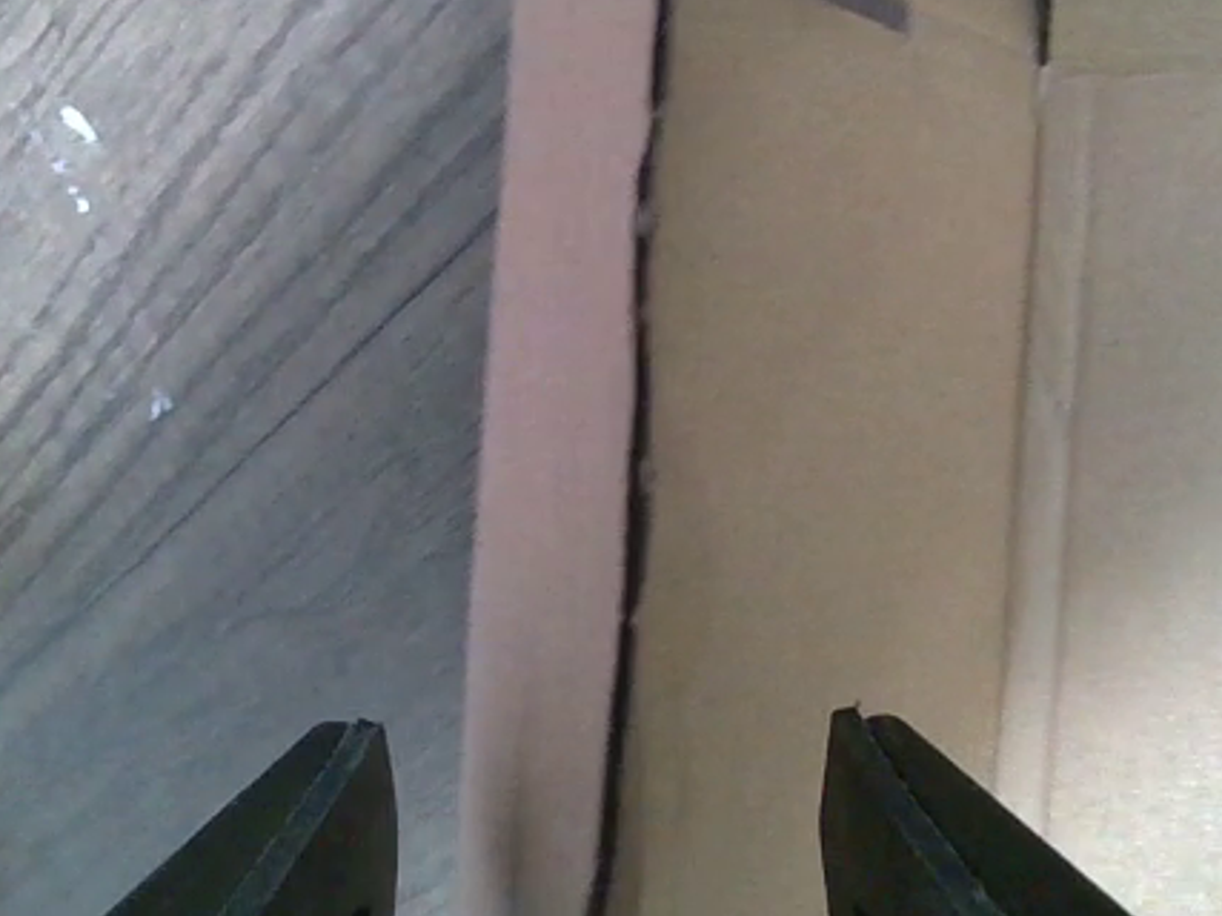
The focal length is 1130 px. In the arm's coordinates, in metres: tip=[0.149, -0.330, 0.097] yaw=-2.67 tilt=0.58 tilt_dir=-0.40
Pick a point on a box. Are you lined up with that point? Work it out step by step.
Box: at (1040, 410)
Going straight down, the gripper lands at: (831, 595)
Error right in the picture ≈ 0.032 m
Error up in the picture ≈ 0.029 m
Picture right, in the arm's axes = (cos(yaw), sin(yaw)) = (cos(-2.67), sin(-2.67)) = (-0.891, -0.454)
Picture up, in the arm's axes = (-sin(yaw), cos(yaw)) = (0.454, -0.891)
Move = error right · picture right + error up · picture up = 0.032 · (-0.891, -0.454) + 0.029 · (0.454, -0.891) = (-0.015, -0.040) m
Target = tip + move = (0.149, -0.330) + (-0.015, -0.040) = (0.134, -0.370) m
Distance to move = √((-0.015)² + (-0.040)²) = 0.043 m
Lined up (within 0.02 m)? 0.043 ≥ 0.02, so no
